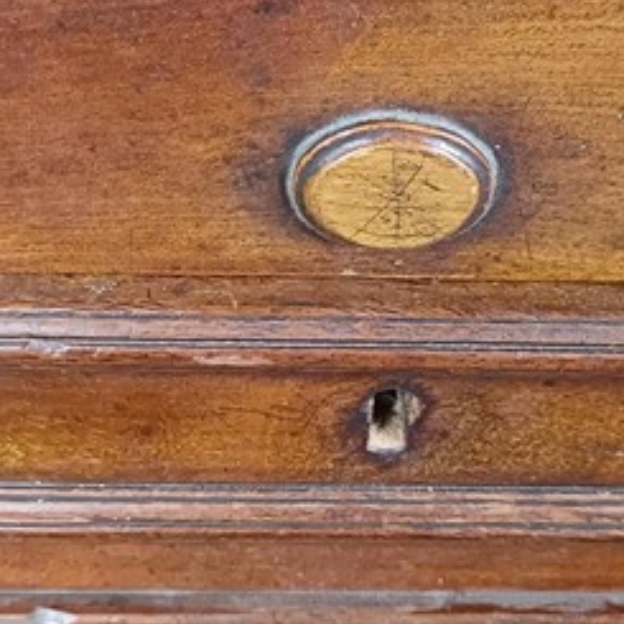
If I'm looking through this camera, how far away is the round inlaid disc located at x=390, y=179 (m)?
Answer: Roughly 0.490 metres.
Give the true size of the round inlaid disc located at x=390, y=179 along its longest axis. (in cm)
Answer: Roughly 5.0 centimetres.
